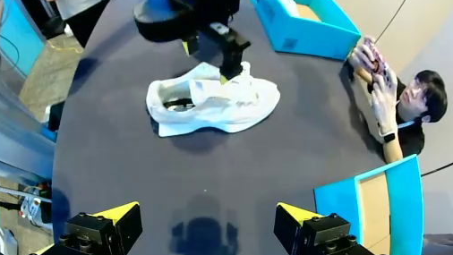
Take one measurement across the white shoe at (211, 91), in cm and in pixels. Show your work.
Real size ~ 12.3 cm
Edges: (210, 66), (214, 127)
Size in the image = sqrt((214 - 210)**2 + (127 - 66)**2) = 61 px
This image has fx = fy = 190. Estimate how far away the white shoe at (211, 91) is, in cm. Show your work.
Distance = focal length * real size / size in the image = 190 * 12.3 / 61 = 38.3 cm
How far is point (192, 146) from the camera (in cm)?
40.2
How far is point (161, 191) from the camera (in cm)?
36.7
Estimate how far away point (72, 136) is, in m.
0.40
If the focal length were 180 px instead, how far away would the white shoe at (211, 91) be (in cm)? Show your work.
Distance = focal length * real size / size in the image = 180 * 12.3 / 61 = 36.3 cm
